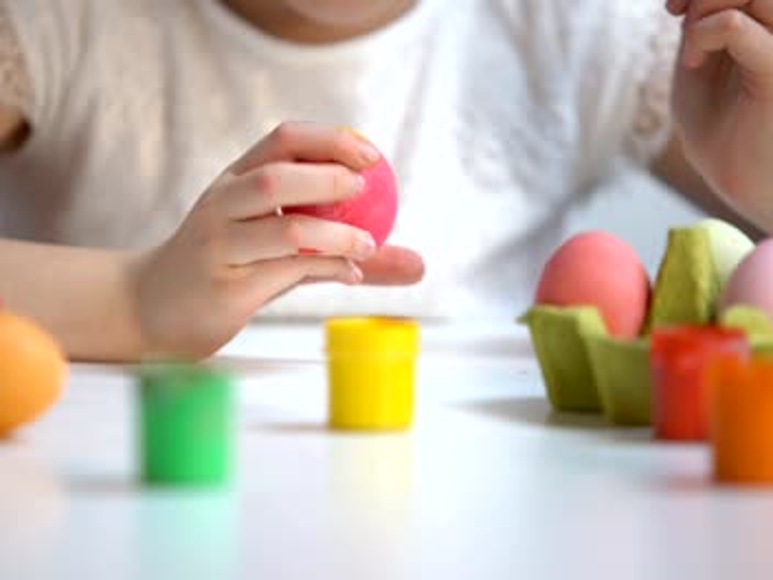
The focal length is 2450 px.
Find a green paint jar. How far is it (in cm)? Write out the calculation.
Pixel: (185, 425)
Edge pixels: (178, 363), (192, 484)
Apparent size = sqrt((192 - 178)^2 + (484 - 363)^2) = 122 px
Real size ≈ 3.8 cm
Depth = focal length * real size / apparent size = 2450 * 3.8 / 122 = 76.3 cm
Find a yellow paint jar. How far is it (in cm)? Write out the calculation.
Pixel: (372, 372)
Edge pixels: (370, 429), (372, 317)
Apparent size = sqrt((372 - 370)^2 + (429 - 317)^2) = 112 px
Real size ≈ 4.0 cm
Depth = focal length * real size / apparent size = 2450 * 4.0 / 112 = 87.5 cm
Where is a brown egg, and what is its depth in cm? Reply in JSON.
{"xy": [9, 365], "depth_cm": 82.4}
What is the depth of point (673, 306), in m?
0.957
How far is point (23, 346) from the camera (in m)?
0.829
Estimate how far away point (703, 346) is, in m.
0.825
